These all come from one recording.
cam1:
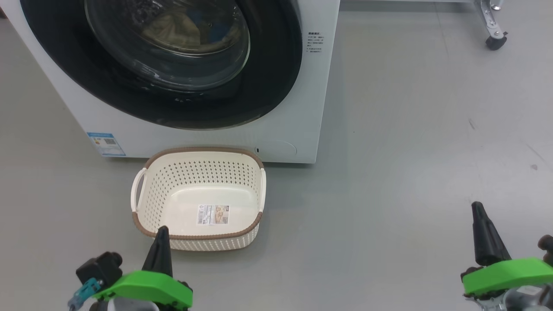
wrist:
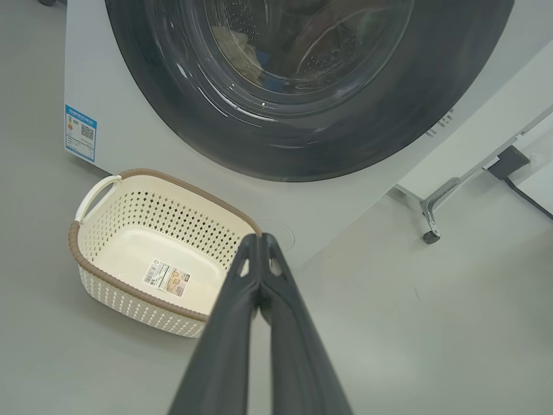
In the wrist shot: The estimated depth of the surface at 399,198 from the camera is 137.2 centimeters.
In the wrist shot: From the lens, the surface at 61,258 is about 46.7 centimeters away.
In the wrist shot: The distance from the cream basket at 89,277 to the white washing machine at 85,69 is 34.8 centimeters.
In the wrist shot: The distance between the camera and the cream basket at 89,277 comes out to 36.8 centimeters.
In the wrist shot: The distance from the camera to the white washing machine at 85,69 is 44.8 centimeters.
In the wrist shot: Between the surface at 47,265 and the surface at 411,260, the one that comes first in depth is the surface at 47,265.
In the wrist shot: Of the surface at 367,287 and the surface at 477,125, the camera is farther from the surface at 477,125.
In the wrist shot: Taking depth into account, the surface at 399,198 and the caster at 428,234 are 22.8 centimeters apart.
